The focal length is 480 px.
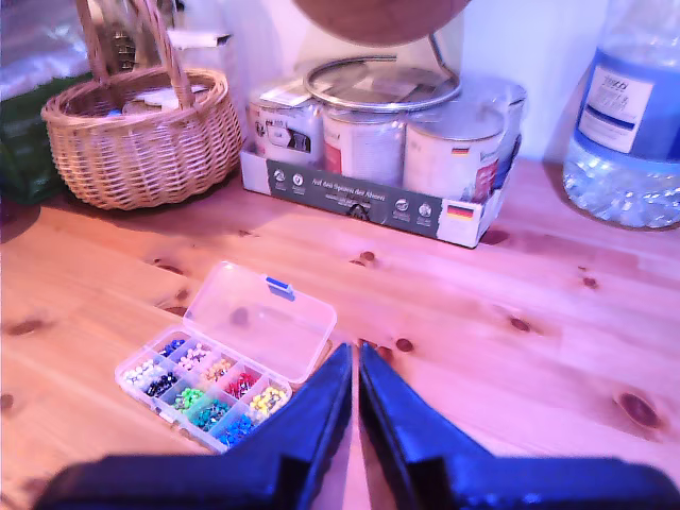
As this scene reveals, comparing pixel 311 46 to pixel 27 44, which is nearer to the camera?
pixel 27 44

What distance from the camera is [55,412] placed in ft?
1.170

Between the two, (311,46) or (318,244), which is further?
(311,46)

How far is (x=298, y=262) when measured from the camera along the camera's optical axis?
19.63 inches

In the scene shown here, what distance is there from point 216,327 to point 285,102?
10.33 inches

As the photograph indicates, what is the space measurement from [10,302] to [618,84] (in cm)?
62.0

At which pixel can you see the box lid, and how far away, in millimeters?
(260,320), 432 millimeters

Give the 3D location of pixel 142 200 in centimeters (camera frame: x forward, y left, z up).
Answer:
(55.3, 23.4, 6.6)

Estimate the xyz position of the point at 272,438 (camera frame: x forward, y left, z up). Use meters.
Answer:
(0.083, 0.013, -0.031)

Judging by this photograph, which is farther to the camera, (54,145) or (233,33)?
(233,33)

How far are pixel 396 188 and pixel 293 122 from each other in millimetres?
138

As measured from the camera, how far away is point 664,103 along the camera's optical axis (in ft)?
1.489

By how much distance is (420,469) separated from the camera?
6.7 centimetres

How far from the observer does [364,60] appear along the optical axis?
0.663 metres

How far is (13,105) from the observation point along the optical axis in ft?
1.821

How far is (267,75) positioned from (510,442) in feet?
2.087

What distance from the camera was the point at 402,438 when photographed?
0.083 metres

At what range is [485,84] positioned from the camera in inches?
22.55
